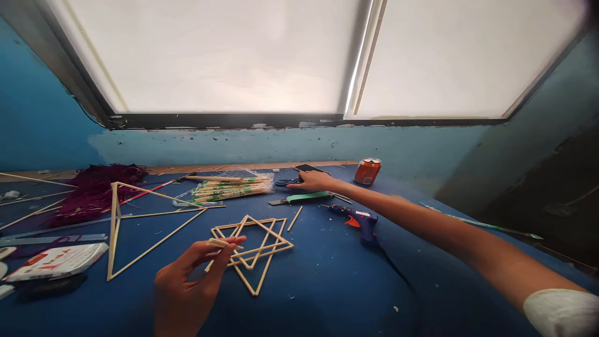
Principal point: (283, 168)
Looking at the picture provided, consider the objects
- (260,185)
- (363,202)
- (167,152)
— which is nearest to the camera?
(363,202)

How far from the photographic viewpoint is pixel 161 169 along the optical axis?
2.137ft

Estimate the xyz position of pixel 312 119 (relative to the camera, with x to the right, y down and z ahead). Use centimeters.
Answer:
(13.2, -30.0, 68.1)

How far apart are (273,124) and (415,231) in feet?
2.112

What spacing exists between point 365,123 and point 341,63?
33.8 cm

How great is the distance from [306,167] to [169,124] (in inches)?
24.54

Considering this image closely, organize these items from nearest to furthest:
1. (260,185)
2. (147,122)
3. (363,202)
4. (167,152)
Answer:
1. (363,202)
2. (260,185)
3. (147,122)
4. (167,152)

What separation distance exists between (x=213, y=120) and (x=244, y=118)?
13.1cm

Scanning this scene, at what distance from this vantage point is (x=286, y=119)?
0.662 metres

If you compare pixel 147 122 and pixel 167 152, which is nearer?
pixel 147 122

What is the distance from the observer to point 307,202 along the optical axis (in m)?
0.413

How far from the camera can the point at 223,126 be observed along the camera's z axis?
0.650 meters

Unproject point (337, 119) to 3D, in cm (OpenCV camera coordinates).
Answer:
(25.1, -30.9, 70.0)

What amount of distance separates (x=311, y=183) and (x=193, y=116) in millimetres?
605

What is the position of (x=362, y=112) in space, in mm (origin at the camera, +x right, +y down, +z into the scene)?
(370, -355, 703)

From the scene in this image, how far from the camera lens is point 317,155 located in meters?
0.796

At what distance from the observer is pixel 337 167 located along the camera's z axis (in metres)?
0.657

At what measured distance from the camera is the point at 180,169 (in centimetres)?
64.6

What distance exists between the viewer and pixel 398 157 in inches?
34.99

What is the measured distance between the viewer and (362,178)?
0.508 metres

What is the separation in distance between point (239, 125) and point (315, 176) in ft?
1.528

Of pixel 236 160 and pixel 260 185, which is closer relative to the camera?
pixel 260 185

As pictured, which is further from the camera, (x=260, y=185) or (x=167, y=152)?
(x=167, y=152)
